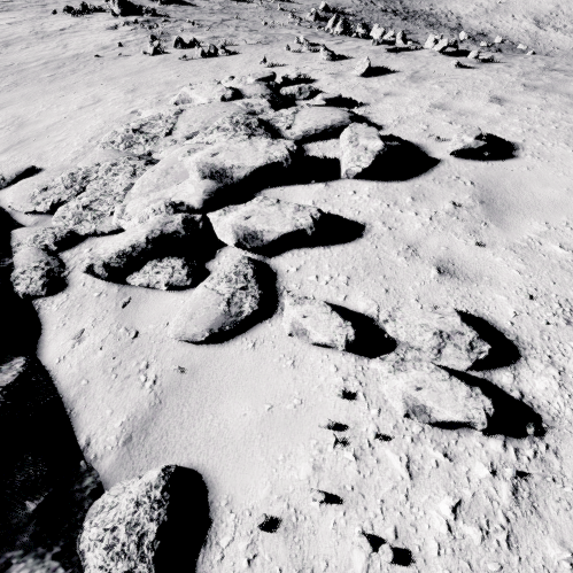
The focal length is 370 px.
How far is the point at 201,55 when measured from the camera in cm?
1305

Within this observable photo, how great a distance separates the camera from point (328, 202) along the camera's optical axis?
4496mm

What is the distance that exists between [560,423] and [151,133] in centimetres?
697

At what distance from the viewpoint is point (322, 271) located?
364 centimetres

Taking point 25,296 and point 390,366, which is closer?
point 390,366

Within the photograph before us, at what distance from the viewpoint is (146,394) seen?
298 centimetres

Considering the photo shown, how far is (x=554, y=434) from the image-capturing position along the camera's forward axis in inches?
92.3

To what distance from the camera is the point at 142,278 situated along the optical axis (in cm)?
383

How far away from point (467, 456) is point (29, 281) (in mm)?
4475

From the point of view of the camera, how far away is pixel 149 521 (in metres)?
2.20

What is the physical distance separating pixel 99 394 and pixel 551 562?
10.0 feet

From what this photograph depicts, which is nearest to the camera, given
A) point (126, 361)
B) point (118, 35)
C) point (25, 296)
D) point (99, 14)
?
point (126, 361)

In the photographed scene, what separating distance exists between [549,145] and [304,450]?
539 cm

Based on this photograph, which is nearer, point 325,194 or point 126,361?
point 126,361

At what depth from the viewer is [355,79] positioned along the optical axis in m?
8.75

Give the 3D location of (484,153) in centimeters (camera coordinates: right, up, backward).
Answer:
(263, 179, -486)

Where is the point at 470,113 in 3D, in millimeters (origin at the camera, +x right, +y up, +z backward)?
(3208, 3050, -6299)

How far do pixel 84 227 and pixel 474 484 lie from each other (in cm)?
495

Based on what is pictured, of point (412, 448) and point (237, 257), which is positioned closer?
point (412, 448)

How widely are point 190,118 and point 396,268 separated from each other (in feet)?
16.9

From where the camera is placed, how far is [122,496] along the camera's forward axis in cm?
234

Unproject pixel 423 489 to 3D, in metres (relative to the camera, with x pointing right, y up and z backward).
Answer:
(0.78, -1.15, -2.25)

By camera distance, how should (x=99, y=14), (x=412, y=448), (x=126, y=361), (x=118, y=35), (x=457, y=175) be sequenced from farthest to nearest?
(x=99, y=14) > (x=118, y=35) > (x=457, y=175) > (x=126, y=361) > (x=412, y=448)
